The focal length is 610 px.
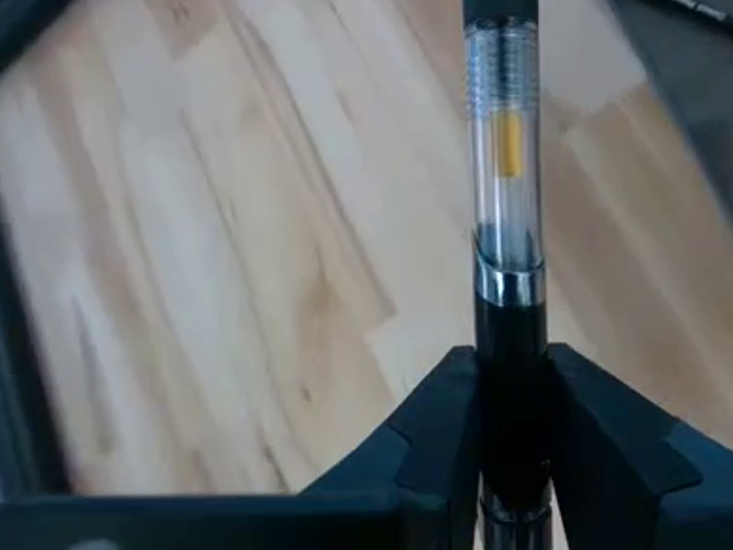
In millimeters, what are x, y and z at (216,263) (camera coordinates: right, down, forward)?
(-84, -7, 364)

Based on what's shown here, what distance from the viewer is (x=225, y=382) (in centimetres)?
35.2

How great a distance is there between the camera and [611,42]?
257 millimetres

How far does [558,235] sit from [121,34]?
0.326 metres

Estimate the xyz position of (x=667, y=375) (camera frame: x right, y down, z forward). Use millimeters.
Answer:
(121, 41, 233)

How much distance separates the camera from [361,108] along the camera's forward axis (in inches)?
12.70

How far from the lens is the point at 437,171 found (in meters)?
0.296

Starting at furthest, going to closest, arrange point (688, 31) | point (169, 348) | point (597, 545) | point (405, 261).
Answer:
point (169, 348) → point (405, 261) → point (688, 31) → point (597, 545)

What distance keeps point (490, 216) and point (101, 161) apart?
387 millimetres

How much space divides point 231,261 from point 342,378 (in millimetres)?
98

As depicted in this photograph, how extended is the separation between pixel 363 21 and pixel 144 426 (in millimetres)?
262

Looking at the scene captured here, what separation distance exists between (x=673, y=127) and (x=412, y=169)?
0.402 feet

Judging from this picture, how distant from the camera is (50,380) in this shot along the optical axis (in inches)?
16.81

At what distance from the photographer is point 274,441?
0.331m

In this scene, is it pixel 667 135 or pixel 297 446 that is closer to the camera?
pixel 667 135

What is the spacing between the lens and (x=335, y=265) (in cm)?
32.1

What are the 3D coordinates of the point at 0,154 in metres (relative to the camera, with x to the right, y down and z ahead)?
(-0.262, -0.088, 0.480)

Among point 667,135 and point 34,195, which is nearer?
point 667,135

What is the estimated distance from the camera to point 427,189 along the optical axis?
298 mm

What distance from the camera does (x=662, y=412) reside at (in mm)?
73

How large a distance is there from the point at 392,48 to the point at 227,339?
0.594 feet

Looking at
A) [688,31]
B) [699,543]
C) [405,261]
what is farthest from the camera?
[405,261]

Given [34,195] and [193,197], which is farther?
[34,195]
